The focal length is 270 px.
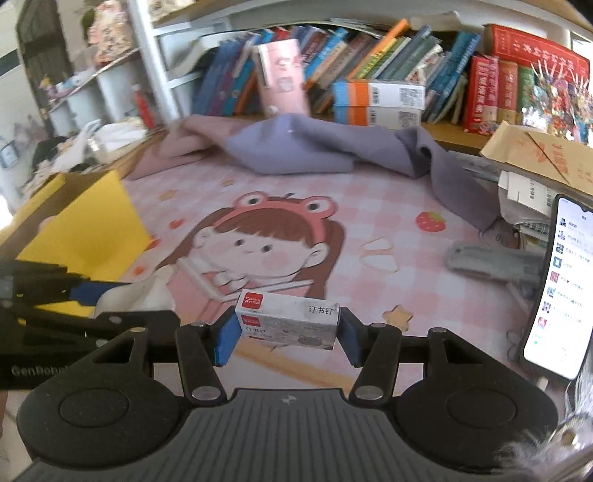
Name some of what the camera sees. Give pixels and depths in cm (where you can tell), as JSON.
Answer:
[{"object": "yellow box", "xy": [82, 226], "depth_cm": 24.8}, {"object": "eraser", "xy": [137, 293], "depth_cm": 15.5}, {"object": "small white staple box", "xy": [289, 321], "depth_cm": 12.6}, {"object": "grey flat case", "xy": [493, 260], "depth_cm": 21.1}, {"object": "lit phone", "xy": [556, 282]}]

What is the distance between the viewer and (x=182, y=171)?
19.70 inches

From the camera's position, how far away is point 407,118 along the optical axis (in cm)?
37.5

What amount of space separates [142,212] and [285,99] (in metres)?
0.311

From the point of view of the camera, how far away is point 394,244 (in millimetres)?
275

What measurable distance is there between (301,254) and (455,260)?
15.9 centimetres

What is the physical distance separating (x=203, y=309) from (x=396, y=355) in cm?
21.6

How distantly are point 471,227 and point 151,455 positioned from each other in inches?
13.47

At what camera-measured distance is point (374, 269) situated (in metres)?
0.257

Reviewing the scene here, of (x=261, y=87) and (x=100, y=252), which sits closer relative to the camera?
(x=100, y=252)

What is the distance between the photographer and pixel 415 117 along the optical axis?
37.0 cm

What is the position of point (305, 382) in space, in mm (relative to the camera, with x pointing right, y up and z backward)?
(14, -101, -190)

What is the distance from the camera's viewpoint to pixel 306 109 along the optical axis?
45.8cm

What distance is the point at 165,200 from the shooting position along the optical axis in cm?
43.0

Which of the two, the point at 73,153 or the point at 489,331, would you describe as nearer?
the point at 489,331

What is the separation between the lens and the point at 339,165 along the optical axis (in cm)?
38.4

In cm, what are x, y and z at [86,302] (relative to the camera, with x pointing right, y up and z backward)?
(-14.1, -3.9, -15.5)

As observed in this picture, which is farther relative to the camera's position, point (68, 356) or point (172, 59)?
point (172, 59)
